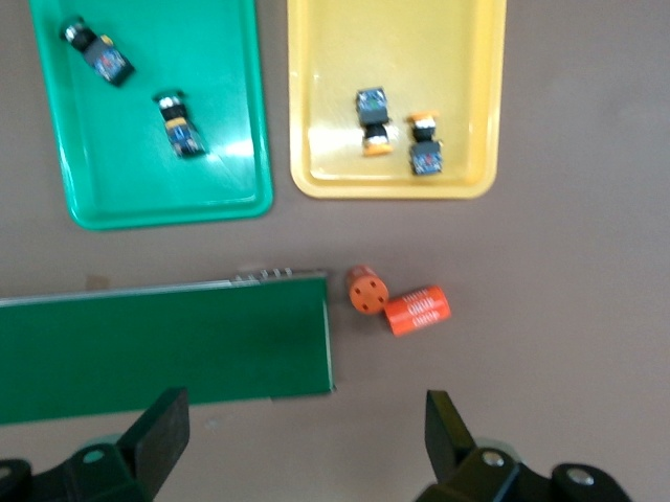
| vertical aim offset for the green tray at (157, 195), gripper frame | Up 3.6 inches |
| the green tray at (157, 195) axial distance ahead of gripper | 14.9 inches |
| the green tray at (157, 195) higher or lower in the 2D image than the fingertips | Higher |
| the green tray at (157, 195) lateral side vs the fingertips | Left |
